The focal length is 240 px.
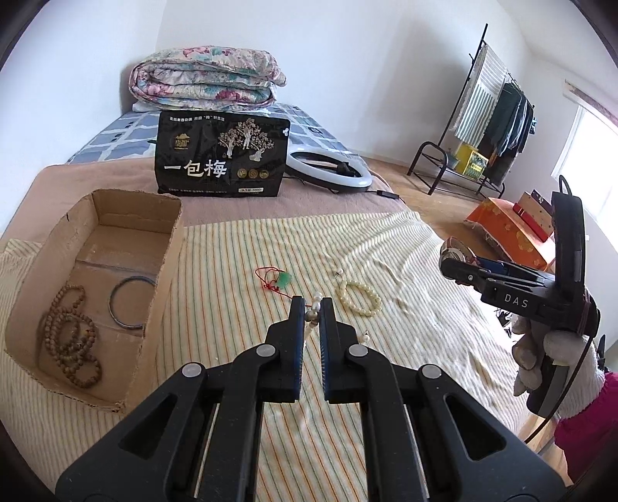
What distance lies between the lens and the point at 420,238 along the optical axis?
48.0 cm

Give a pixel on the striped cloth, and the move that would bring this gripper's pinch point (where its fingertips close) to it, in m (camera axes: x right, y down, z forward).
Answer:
(216,278), offset (-0.114, 0.008, 0.143)

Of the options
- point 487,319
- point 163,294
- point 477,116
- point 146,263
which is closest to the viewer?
point 163,294

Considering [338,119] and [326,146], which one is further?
[338,119]

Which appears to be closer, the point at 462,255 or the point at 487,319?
the point at 462,255

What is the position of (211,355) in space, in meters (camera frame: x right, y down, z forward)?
(-0.098, 0.110, 0.202)

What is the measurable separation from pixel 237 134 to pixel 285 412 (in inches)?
15.70

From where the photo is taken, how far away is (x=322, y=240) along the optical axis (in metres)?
0.383

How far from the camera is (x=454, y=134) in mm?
1544

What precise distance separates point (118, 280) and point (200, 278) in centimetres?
10.8

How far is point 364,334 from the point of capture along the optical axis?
27.0 centimetres

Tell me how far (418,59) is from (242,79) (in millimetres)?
1520

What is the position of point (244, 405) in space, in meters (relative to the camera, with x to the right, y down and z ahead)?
(-0.016, 0.040, 0.048)

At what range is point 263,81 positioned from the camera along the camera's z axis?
893 millimetres

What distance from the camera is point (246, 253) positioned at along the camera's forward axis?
318 millimetres

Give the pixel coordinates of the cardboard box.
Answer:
[158,278]

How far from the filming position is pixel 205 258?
29.0cm

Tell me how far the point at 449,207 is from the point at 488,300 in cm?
187.0

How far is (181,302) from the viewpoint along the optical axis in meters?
0.233
